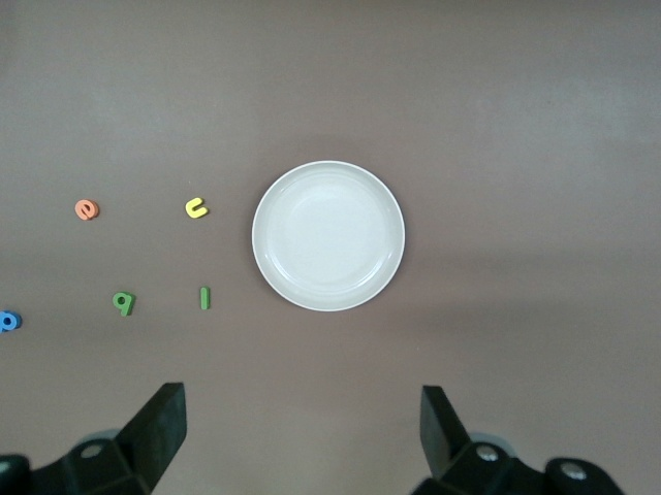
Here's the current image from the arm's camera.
If I'm looking through this camera, how far away is the beige plate?
[A] 104 cm
[B] 54 cm
-> [B] 54 cm
How broad is the beige plate?
[A] 14 cm
[B] 20 cm
-> [B] 20 cm
